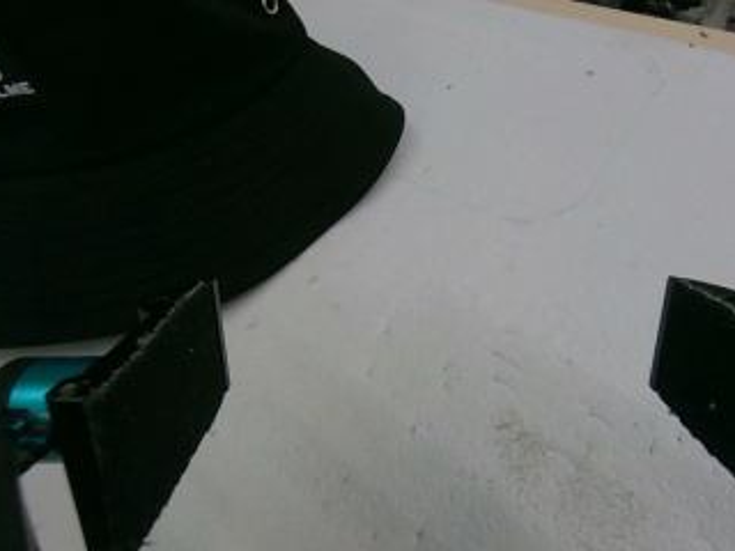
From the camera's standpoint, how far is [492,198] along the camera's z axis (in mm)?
238

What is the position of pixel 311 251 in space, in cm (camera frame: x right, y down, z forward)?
(-2.5, -1.1, 23.0)

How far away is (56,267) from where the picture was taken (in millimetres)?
200

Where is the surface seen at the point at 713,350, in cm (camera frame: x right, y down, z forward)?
(5.7, 1.2, 7.9)

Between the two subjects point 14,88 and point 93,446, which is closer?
point 93,446

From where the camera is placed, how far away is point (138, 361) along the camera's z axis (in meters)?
0.070

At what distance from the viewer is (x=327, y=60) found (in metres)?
0.245

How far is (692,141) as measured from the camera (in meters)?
0.249

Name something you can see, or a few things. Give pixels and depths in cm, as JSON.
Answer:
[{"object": "hat", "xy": [118, 159], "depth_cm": 20.2}]

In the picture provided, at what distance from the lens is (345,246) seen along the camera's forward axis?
22.9 cm

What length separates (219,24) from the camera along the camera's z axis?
19.6 cm

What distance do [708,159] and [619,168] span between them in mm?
44

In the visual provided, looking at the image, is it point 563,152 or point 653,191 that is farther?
point 563,152

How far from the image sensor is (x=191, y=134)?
0.682 ft

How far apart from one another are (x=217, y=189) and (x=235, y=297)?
0.046 metres

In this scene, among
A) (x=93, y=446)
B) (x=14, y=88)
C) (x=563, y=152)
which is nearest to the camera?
(x=93, y=446)

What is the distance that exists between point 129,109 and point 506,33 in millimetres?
260

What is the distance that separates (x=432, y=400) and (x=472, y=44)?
10.29 inches
